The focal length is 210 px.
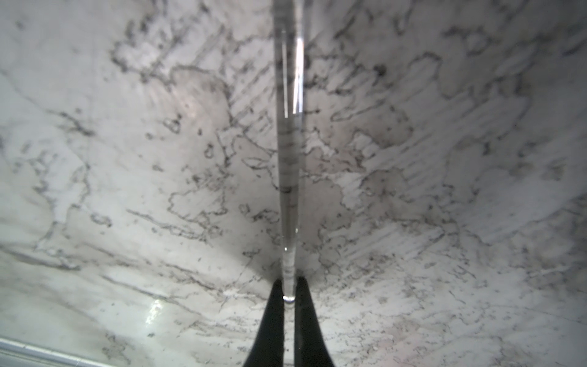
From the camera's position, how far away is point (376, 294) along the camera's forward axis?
106 mm

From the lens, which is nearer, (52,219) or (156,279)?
(52,219)

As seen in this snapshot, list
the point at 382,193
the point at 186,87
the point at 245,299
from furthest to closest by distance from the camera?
the point at 245,299 > the point at 382,193 > the point at 186,87

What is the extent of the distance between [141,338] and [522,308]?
225mm

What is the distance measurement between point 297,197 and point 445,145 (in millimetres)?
48

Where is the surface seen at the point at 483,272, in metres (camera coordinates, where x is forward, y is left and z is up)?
(0.101, -0.098, -0.044)

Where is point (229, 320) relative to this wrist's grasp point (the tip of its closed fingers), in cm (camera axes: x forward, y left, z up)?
(1.6, 2.9, -2.2)

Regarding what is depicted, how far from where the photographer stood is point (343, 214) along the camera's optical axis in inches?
2.93

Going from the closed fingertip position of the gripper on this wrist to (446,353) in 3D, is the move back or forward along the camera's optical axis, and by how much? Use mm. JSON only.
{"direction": "forward", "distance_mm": 64}

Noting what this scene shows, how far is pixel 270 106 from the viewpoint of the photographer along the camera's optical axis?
53 mm

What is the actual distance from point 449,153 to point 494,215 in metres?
0.041

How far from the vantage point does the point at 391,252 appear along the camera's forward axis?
0.289 feet

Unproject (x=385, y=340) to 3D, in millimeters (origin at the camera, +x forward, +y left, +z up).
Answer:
(137, -67, -103)

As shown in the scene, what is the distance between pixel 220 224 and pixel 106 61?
0.169ft

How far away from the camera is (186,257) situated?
0.267 ft

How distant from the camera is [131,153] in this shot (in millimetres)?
57

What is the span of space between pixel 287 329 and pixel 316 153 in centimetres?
10.8

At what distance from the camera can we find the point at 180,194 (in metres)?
0.065

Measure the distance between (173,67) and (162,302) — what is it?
9.9cm

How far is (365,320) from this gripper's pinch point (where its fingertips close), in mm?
62

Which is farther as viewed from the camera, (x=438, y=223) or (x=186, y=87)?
(x=438, y=223)

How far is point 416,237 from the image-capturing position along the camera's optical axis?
8.4cm

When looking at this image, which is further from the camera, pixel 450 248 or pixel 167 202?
pixel 450 248

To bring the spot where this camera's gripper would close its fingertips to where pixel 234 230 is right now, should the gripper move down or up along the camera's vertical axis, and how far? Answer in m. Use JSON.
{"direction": "up", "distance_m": 0.032}

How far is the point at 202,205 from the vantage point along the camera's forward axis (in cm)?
6.8

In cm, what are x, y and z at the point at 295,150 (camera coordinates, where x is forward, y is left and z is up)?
(6.0, -0.3, 0.7)

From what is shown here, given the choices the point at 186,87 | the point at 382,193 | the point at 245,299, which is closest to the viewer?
the point at 186,87
